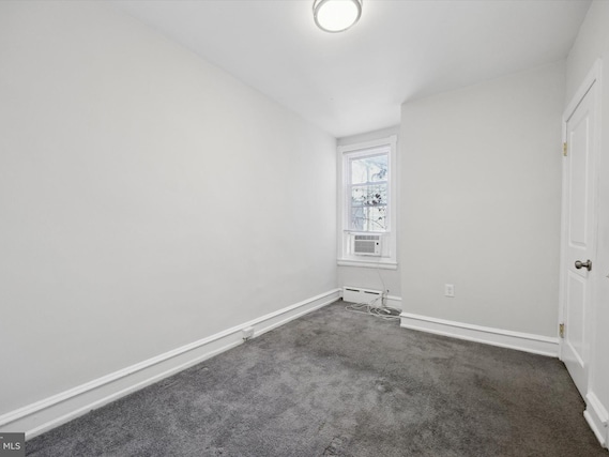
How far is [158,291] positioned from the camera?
2.05 metres

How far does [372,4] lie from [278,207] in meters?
2.01

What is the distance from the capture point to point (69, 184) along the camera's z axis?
1601 millimetres

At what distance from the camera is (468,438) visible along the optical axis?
1520 millimetres

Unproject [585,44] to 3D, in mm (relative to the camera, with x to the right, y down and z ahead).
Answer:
(1911, -1254, 2004)

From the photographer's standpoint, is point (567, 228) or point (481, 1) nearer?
point (481, 1)

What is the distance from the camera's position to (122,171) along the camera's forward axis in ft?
6.04

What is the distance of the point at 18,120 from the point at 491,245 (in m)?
3.70

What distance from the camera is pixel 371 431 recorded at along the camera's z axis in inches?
61.0

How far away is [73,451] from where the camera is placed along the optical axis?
136 centimetres

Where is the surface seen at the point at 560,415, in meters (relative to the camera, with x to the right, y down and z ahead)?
(1.49, 1.10, 1.71)

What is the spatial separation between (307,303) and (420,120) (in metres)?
2.59

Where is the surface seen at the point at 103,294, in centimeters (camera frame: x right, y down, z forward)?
(-129, 42, 175)

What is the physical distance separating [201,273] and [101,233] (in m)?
0.84

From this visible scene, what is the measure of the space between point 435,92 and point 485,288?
6.87 feet

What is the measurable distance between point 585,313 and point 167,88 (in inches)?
129

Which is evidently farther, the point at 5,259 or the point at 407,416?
the point at 407,416

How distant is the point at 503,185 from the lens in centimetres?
279

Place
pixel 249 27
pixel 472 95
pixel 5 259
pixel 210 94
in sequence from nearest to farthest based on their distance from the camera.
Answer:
pixel 5 259, pixel 249 27, pixel 210 94, pixel 472 95

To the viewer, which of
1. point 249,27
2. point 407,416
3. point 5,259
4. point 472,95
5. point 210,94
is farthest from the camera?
point 472,95

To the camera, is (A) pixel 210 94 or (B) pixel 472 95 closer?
(A) pixel 210 94

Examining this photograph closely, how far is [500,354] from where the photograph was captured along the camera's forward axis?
2.56 meters

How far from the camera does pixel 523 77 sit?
2692 mm
